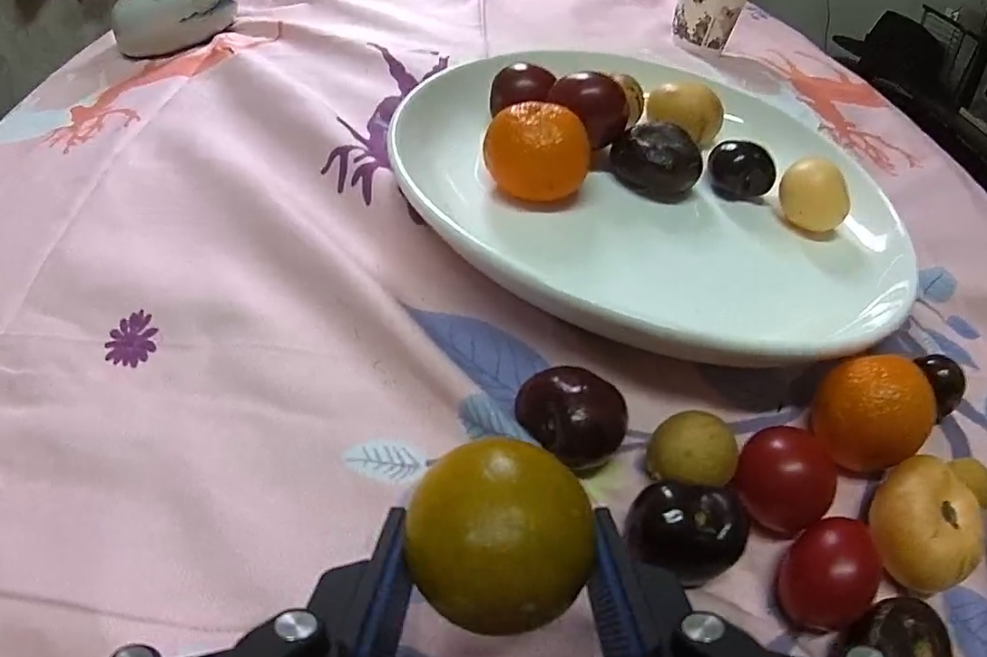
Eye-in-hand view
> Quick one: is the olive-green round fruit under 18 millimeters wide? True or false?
False
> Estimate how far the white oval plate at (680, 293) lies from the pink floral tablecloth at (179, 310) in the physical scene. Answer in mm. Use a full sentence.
Measured point to point, the pink floral tablecloth and the white oval plate are 198 millimeters apart.
